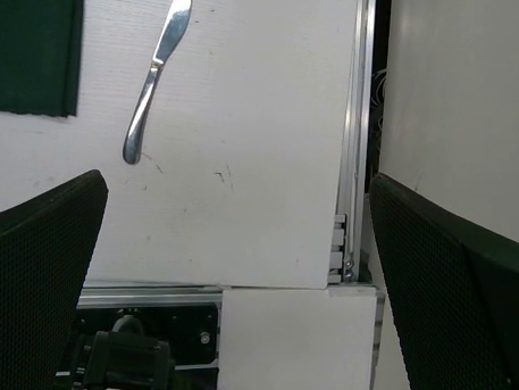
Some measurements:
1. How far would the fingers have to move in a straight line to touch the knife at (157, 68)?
Approx. 0.37 metres
